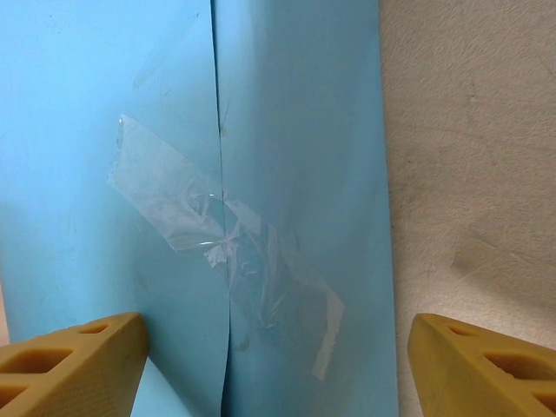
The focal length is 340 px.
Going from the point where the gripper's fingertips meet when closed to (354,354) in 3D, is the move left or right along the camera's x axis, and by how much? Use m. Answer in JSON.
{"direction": "right", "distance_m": 0.028}

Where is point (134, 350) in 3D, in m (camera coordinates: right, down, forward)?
(-0.037, 0.037, 0.088)

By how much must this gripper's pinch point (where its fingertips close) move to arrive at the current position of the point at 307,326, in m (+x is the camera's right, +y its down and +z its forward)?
(0.011, 0.010, 0.032)

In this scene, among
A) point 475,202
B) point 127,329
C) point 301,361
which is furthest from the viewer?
point 301,361

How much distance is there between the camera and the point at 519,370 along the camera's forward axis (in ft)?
0.236

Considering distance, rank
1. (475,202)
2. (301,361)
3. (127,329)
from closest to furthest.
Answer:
1. (127,329)
2. (475,202)
3. (301,361)

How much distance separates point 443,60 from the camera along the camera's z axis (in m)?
0.104

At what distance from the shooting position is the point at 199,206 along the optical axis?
0.120 metres

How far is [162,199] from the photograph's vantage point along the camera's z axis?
11.8 cm

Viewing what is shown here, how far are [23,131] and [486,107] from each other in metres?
0.159

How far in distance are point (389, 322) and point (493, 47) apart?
9.4cm

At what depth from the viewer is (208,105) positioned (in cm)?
11.9

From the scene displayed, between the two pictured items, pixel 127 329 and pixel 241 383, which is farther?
pixel 241 383

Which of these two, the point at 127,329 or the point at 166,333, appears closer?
the point at 127,329

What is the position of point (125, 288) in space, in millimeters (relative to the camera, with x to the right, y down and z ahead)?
(-53, 29, 121)

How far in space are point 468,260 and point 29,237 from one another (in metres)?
0.158

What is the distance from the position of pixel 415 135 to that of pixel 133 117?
9.7cm

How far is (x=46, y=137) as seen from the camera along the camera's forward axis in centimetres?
12.6

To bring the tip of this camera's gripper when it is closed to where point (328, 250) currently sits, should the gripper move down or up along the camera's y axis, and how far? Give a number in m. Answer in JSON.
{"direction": "up", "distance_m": 0.018}

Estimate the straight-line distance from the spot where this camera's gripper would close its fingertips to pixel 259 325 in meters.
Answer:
0.031

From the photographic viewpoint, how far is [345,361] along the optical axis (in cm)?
12.7

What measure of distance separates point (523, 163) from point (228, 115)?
0.302ft

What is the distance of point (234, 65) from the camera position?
4.61 inches

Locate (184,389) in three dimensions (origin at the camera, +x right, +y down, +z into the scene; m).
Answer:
(-0.033, 0.066, 0.123)

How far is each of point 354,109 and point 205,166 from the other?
0.182 ft

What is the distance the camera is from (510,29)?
94 mm
